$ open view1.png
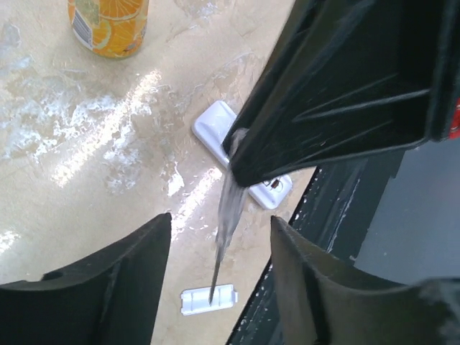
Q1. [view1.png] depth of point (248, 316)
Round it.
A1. 12 in or so.

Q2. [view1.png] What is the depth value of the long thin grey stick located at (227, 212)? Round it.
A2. The depth is 6 in.

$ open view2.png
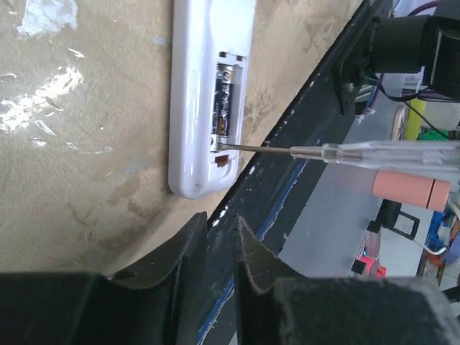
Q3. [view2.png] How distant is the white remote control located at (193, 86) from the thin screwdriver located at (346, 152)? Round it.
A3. Close to 3 in.

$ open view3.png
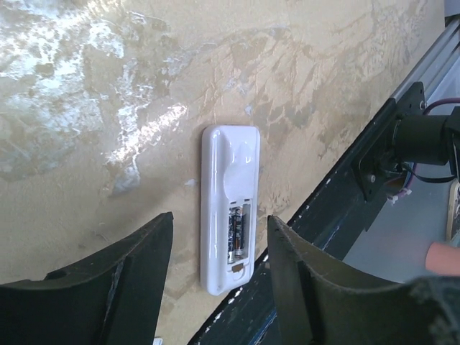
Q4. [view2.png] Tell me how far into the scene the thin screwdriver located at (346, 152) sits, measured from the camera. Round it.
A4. The thin screwdriver located at (346, 152) sits about 5 in away.

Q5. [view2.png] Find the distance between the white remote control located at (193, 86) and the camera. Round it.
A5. The camera is 5 in from the white remote control located at (193, 86).

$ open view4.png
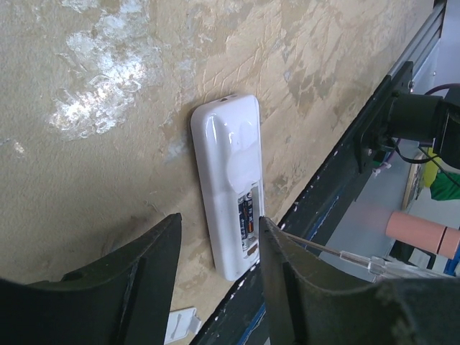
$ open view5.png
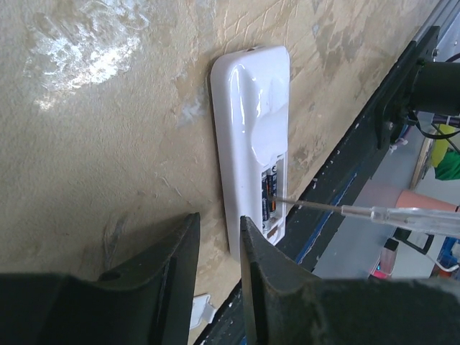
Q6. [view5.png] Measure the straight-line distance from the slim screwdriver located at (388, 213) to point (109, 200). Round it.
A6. I get 5 in.

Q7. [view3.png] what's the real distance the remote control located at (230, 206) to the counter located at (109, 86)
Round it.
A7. Approximately 4 in.

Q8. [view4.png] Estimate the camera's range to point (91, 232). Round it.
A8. I'd say 5 in.

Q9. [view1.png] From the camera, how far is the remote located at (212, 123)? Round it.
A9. I'd estimate 11 in.

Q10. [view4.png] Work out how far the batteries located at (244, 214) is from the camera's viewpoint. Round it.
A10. I'd say 7 in.

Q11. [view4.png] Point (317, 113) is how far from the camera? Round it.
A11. Around 11 in.

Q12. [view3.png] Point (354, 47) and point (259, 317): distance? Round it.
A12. Looks like 12 in.

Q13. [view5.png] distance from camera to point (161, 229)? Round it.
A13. Somewhere near 5 in.

